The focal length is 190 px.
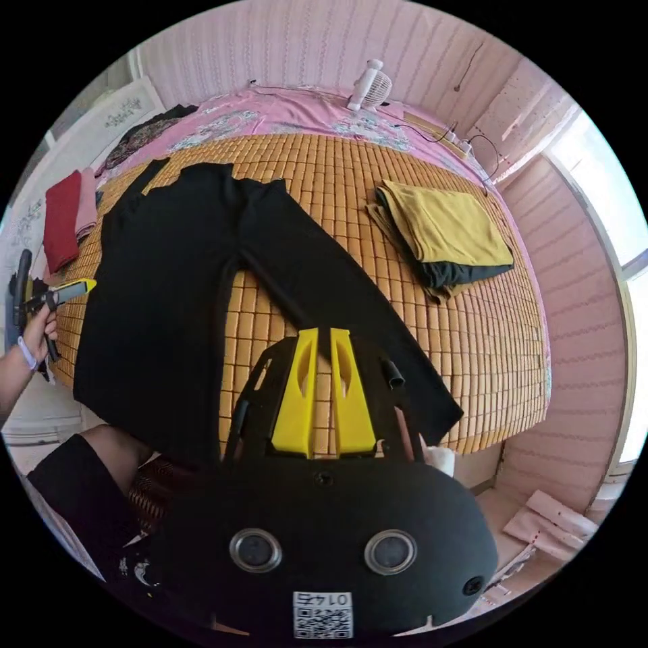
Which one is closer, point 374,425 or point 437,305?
point 374,425

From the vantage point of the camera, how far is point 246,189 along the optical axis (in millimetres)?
280

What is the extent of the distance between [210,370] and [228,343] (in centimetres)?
4.6

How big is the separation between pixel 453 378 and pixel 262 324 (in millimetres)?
299

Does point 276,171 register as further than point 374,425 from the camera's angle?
Yes

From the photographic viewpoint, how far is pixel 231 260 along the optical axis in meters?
0.254

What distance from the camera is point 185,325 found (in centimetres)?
23.2

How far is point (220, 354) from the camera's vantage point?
0.230 m

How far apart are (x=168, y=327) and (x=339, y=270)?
27.5 centimetres

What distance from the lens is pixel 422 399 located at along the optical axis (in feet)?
0.797

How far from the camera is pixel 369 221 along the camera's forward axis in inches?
11.95

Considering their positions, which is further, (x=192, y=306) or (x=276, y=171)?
(x=276, y=171)

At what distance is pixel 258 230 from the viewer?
268 millimetres

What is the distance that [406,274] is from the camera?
0.282 meters

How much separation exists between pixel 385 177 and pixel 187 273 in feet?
1.476

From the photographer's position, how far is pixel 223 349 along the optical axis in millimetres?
232

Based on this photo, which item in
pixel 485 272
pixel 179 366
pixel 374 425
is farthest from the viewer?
pixel 485 272

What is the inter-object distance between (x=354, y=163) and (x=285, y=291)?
36.8cm

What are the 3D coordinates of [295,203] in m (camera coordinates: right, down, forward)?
(-0.053, -0.221, 0.289)

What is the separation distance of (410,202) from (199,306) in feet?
1.295

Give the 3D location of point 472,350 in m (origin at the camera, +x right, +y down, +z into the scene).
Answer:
(0.255, 0.037, 0.268)

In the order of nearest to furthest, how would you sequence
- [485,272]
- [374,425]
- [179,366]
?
[374,425] → [179,366] → [485,272]

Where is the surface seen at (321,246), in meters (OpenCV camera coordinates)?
(-0.006, -0.128, 0.275)
